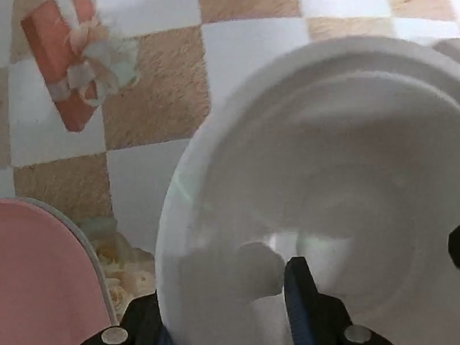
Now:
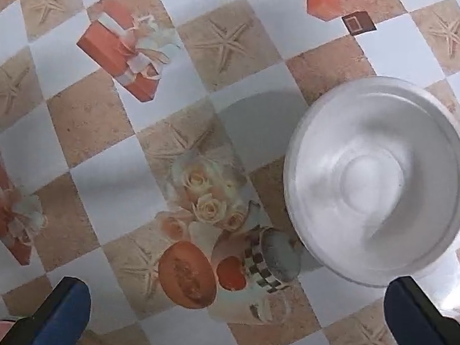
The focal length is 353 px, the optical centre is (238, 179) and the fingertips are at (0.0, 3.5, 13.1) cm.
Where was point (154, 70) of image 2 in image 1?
out of view
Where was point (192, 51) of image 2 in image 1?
out of view
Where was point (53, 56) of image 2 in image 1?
out of view
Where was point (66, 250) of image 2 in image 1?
[153, 126]
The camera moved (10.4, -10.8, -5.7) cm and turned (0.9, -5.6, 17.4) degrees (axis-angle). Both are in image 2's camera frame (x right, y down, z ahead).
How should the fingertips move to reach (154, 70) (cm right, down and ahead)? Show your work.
In image 1: out of view, so can't triangulate
Depth by eye ≈ 24.9 cm
Right of the camera ≈ -6.3 cm
Down from the camera ≈ -8.1 cm
Offset = (right, down, depth) - fingertips = (-6.3, -8.1, 24.9) - (0.0, 3.5, 13.1) = (-6.3, -11.6, 11.8) cm
If I closed now, would that point be between the fingertips? no
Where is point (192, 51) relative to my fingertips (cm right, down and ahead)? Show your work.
In image 1: out of view, so can't triangulate
Depth by eye ≈ 24.9 cm
Right of the camera ≈ -3.4 cm
Down from the camera ≈ -9.5 cm
Offset = (right, down, depth) - fingertips = (-3.4, -9.5, 24.9) - (0.0, 3.5, 13.1) = (-3.4, -13.0, 11.8) cm
If I closed now, would that point be between the fingertips? no
